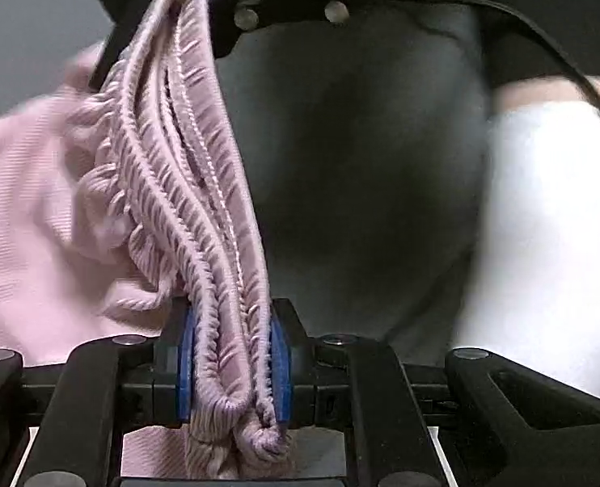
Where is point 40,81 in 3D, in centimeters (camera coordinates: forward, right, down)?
(29.4, -13.5, -8.3)

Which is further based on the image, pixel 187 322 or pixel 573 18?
pixel 573 18

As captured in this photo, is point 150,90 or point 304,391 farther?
point 150,90

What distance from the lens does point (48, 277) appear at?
0.252 m

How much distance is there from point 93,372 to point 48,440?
0.073ft

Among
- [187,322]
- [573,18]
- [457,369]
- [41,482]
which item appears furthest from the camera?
[573,18]

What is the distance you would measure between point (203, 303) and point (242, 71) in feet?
0.590

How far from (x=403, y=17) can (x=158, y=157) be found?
19.1cm

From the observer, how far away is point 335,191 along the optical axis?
26.2 centimetres

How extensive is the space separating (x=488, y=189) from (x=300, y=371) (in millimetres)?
171

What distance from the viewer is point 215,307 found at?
0.437 ft

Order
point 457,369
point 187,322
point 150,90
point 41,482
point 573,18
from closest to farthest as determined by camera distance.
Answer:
point 41,482, point 457,369, point 187,322, point 150,90, point 573,18

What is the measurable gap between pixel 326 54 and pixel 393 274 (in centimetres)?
11.1

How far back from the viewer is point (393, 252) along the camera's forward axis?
25.2cm

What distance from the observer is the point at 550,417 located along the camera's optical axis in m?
0.086

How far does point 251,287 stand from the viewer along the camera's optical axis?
13.8 cm

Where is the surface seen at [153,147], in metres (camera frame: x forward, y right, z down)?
(0.147, -0.036, -0.023)

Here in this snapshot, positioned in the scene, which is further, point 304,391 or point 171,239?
point 171,239

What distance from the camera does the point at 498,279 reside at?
23.1cm

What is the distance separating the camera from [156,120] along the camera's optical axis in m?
0.148

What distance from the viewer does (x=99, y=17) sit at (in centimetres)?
30.6

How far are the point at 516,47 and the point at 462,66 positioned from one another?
0.102ft

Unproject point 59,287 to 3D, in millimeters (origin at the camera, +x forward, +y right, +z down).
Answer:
(250, -102, 21)
